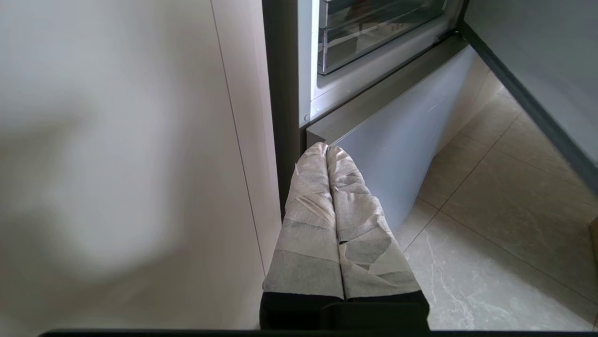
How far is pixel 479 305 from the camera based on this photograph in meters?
1.064

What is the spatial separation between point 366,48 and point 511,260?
3.586 feet

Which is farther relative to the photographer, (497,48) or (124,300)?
(497,48)

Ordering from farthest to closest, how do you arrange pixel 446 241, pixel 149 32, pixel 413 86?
pixel 446 241
pixel 413 86
pixel 149 32

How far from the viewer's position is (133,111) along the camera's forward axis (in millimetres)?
291

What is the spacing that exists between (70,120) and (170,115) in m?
0.090

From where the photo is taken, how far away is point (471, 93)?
52.87 inches

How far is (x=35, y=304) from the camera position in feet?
1.034

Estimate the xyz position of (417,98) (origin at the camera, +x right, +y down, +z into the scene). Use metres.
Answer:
(0.252, -0.158, 0.644)

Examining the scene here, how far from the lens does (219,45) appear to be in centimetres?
32.5

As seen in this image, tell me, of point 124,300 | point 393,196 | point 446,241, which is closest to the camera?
point 124,300

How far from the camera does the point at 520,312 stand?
104.6cm

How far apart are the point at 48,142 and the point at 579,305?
4.974ft

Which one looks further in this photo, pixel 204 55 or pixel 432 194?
pixel 432 194

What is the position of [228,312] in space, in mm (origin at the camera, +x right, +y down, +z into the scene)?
(-156, 309, 675)

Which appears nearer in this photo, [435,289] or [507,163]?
[435,289]

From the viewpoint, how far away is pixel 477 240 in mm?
1243

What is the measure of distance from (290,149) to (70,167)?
31.9 cm

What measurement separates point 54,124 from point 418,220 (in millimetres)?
1311

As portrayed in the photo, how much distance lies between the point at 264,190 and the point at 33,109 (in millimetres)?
346

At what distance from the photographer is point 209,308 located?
0.597 m

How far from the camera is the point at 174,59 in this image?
29.5cm

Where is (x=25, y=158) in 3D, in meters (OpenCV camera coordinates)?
(-0.220, -0.012, 0.245)
